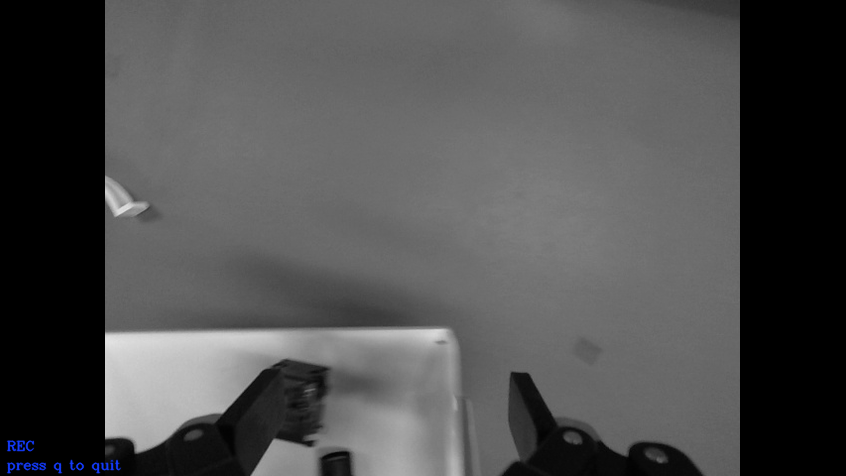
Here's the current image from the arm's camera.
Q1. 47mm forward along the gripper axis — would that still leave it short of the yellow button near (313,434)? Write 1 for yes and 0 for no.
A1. 1

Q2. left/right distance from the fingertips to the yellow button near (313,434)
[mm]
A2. Left 57mm

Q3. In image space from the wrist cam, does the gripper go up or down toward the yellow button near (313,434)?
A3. Down

